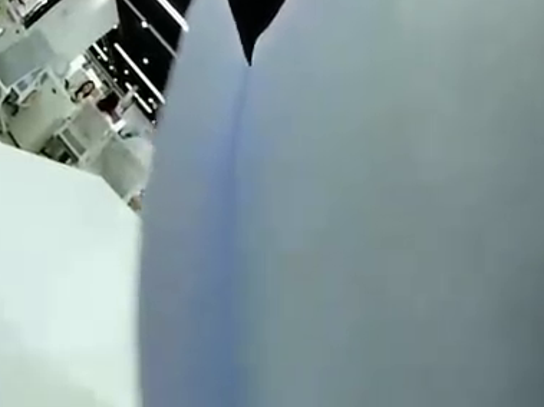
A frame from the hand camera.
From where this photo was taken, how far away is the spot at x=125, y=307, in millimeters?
About 275 mm
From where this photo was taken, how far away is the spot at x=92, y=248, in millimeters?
About 322 mm
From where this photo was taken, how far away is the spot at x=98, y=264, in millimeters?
About 302 mm
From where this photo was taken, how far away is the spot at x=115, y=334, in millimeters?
About 214 mm
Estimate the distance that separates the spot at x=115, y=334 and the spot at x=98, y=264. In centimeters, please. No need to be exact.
About 12 cm
